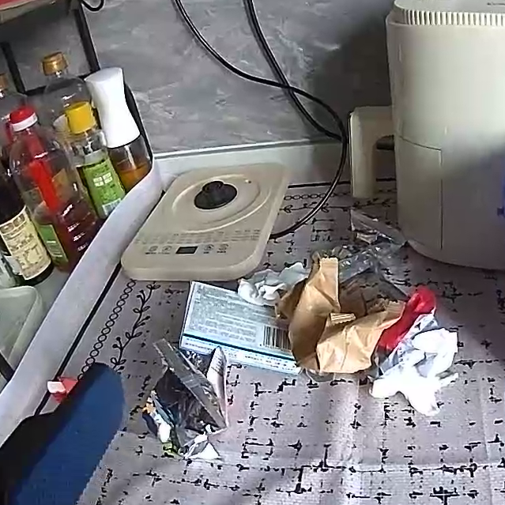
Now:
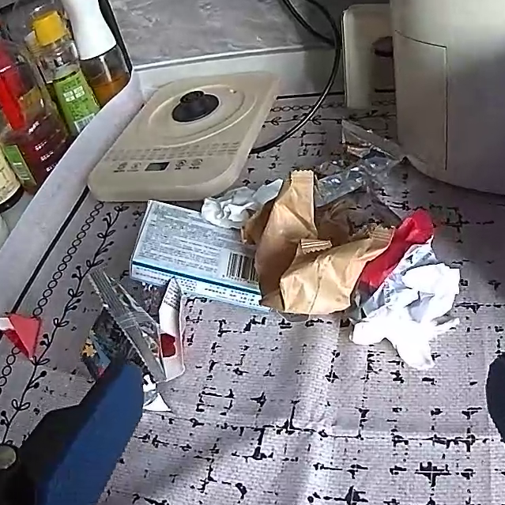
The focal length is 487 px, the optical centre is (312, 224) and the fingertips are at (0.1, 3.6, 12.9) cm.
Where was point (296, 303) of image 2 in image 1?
[329, 364]
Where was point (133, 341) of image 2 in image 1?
[198, 396]
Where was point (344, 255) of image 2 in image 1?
[365, 325]
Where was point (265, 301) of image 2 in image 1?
[299, 365]
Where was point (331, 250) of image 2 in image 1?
[355, 321]
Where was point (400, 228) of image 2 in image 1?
[409, 302]
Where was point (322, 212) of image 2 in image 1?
[340, 290]
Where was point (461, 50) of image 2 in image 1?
[453, 153]
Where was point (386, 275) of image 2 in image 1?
[399, 340]
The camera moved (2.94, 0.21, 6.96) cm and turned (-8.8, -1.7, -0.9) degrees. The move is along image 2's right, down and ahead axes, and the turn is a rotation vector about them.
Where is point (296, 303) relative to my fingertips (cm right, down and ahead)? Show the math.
Match in image 1: (329, 364)
Lens distortion: small
Corrected for the turn = (329, 364) rotated by (8.8, 1.7, 0.9) degrees = (341, 286)
Disparity in x = 341 − 296 = 45 px
Pixels from centre = 341 − 312 = 29 px
Depth = (focal length × move right − pixels from centre × move ahead) / disparity = (487 × 2.94 − 29 × 6.96) / 45 = (1431.78 − 201.84) / 45 = 1229.94 / 45 = 27.3 cm
Right of the camera = (x − centre x) × depth / focal length = (296 − 312) × 27.3 / 487 = -0.9 cm
Down from the camera = (y − centre y) × depth / focal length = (303 − 224) × 27.3 / 487 = 4.4 cm
From the fingertips = (right, down, depth) − fingertips = (-0.9, 4.4, 27.3) − (0.1, 3.6, 12.9) = (-1.0, 0.8, 14.4) cm
Between the fingers? no
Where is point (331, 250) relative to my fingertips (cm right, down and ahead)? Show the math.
Match in image 1: (355, 321)
Lens distortion: small
Corrected for the turn = (355, 321) rotated by (8.8, 1.7, 0.9) degrees = (368, 246)
Disparity in x = 368 − 331 = 37 px
Pixels from centre = 368 − 312 = 56 px
Depth = (focal length × move right − pixels from centre × move ahead) / disparity = (487 × 2.94 − 56 × 6.96) / 37 = (1431.78 − 389.76) / 37 = 1042.02 / 37 = 28.2 cm
Right of the camera = (x − centre x) × depth / focal length = (331 − 312) × 28.2 / 487 = 1.1 cm
Down from the camera = (y − centre y) × depth / focal length = (250 − 224) × 28.2 / 487 = 1.5 cm
From the fingertips = (right, down, depth) − fingertips = (1.1, 1.5, 28.2) − (0.1, 3.6, 12.9) = (1.0, -2.1, 15.3) cm
Between the fingers? no
